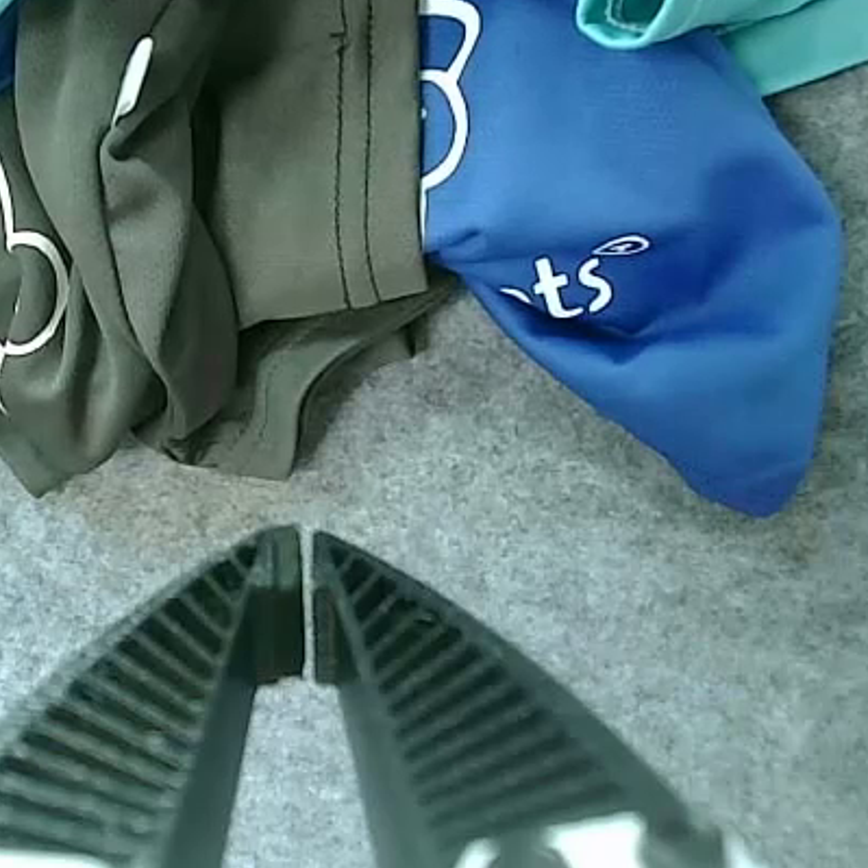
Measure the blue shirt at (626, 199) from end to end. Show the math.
Physical size ≈ 12.3 cm
Edges: (422, 2), (824, 391)
Apparent size = sqrt((824 - 422)^2 + (391 - 2)^2) = 559 px
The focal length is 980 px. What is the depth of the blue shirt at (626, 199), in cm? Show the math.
Depth = focal length * physical size / apparent size = 980 * 12.3 / 559 = 21.6 cm
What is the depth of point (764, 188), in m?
0.213
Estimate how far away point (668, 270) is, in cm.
22.4
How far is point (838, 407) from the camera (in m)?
0.240
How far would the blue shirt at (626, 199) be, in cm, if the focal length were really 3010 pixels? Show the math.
Depth = focal length * physical size / apparent size = 3010 * 12.3 / 559 = 66.2 cm
